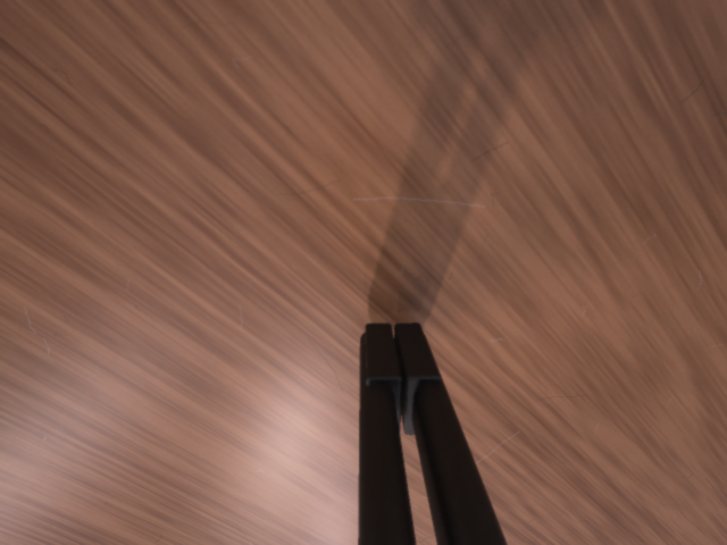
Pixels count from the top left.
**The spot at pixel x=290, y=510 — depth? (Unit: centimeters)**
~13.7 centimeters

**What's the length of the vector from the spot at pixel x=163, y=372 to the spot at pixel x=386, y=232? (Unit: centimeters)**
~9.6 centimeters

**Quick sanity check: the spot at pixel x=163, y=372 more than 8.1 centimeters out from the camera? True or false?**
true

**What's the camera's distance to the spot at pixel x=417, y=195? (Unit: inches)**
~3.5 inches

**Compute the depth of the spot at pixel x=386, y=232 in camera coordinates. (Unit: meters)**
~0.092 meters

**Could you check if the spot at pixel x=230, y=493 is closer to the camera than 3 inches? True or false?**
false

